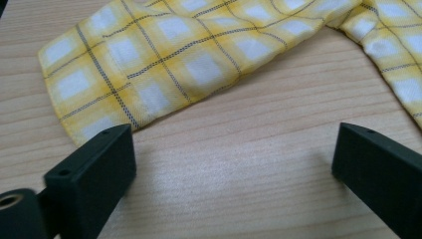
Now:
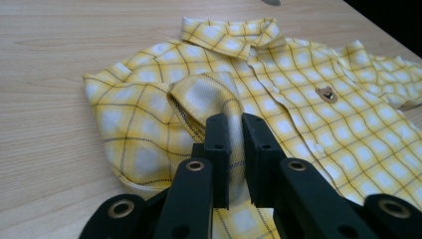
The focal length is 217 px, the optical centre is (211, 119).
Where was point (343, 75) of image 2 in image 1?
out of view
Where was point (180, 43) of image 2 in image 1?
out of view
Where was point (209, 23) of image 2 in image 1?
out of view
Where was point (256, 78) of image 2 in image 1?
out of view
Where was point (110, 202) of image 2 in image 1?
on the gripper
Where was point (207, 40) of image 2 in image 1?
out of view
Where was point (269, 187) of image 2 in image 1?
on the gripper
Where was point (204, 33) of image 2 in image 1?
out of view
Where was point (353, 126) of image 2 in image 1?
out of view
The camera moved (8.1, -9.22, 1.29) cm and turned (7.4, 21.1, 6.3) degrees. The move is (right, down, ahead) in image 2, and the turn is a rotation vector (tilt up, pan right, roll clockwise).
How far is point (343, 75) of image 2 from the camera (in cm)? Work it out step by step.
Match in image 1: out of view, so can't triangulate
Depth by eye: about 31.9 cm
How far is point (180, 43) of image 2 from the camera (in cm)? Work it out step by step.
Match in image 1: out of view, so can't triangulate
Depth by eye: about 24.6 cm
